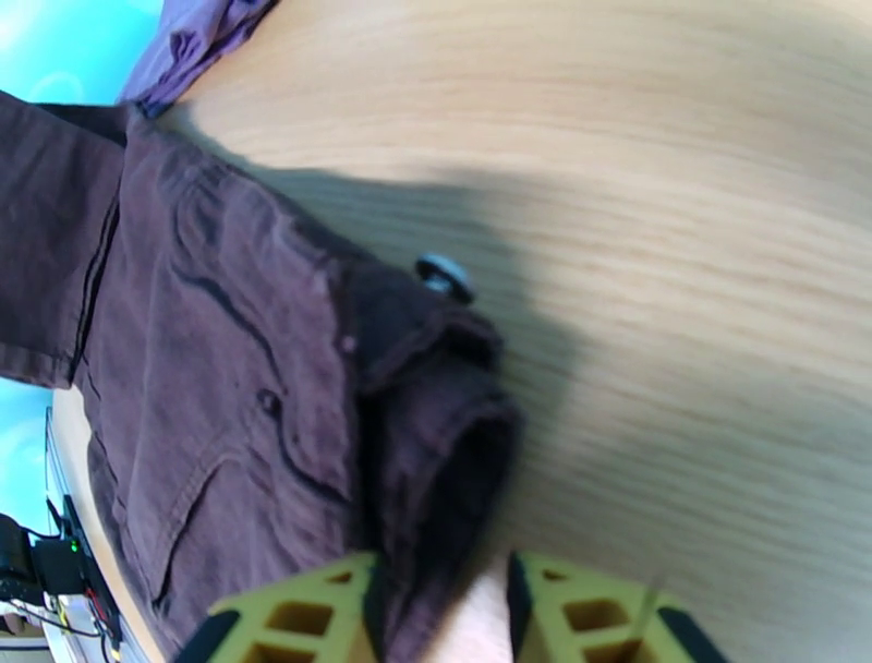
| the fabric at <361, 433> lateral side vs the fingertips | left |
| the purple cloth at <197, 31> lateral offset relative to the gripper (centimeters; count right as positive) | -15.5 |
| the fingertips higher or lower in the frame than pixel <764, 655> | higher |
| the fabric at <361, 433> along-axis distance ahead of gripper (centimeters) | 2.0 |
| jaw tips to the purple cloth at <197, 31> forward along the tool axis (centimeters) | 20.2 |
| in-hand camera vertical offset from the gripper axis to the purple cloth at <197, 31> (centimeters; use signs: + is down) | -16.6 |
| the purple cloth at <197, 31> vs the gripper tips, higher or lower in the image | higher |
